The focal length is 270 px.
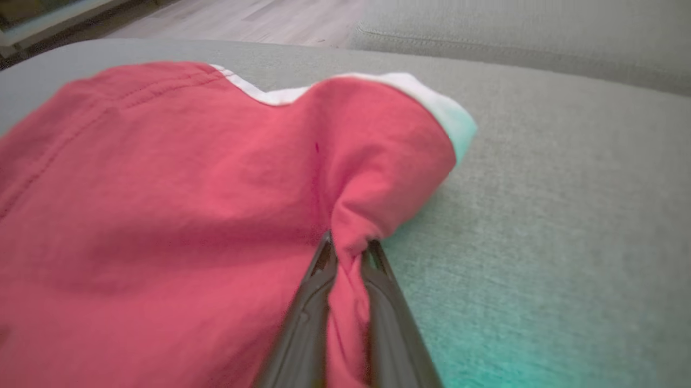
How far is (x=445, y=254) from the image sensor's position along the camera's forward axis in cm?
10.3

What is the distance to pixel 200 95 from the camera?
0.122 metres

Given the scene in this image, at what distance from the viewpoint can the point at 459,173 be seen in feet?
0.419

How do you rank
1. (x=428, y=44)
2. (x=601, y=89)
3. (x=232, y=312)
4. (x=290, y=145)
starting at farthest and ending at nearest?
(x=428, y=44) > (x=601, y=89) > (x=290, y=145) > (x=232, y=312)

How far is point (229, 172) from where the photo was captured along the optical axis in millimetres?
99

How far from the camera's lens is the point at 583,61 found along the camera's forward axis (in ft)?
0.995

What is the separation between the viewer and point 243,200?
9.4 cm

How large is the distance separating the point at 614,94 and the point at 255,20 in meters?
1.728

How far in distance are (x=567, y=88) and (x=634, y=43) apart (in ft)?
0.807

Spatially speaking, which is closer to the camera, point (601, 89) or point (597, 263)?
point (597, 263)

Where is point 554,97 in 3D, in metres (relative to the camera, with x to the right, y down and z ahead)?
(0.137, -0.078, 0.170)

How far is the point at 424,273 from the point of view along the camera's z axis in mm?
99

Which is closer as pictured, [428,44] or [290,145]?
[290,145]

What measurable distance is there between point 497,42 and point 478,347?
386mm

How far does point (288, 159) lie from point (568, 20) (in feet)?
1.422

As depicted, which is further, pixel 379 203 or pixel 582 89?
pixel 582 89

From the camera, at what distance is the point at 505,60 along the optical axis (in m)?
0.329

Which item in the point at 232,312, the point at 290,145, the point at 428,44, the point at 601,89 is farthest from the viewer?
the point at 428,44

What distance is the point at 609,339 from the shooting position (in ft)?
0.268

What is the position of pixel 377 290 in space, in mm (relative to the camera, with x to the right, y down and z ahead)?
(8, 20, 72)

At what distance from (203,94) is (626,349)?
0.190 m

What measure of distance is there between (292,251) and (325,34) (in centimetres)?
141.2

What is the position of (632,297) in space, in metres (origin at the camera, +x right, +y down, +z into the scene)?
(0.101, 0.029, 0.088)
